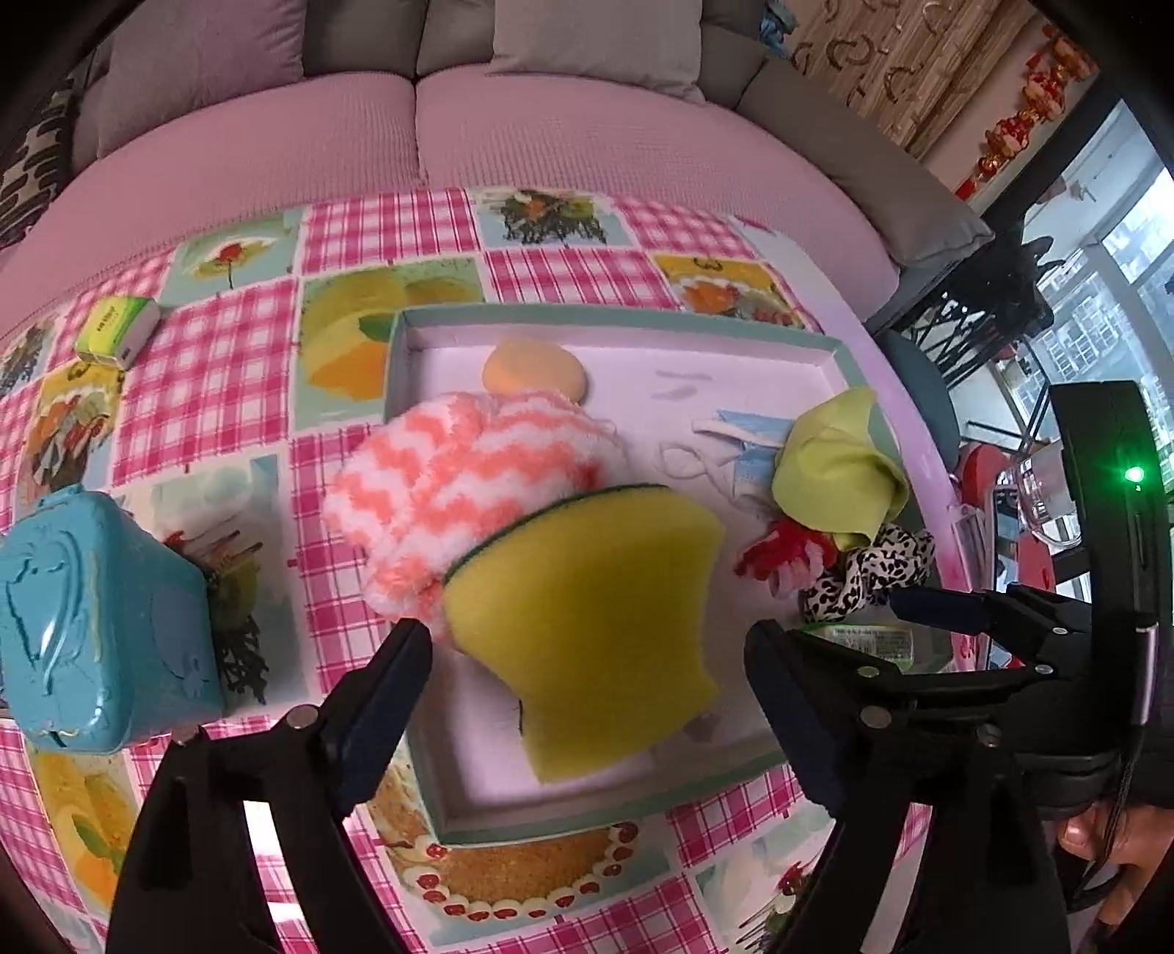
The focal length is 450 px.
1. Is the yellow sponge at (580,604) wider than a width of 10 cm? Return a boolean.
false
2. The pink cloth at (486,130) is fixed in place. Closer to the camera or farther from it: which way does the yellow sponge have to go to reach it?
farther
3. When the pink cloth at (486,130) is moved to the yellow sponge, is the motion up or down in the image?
down
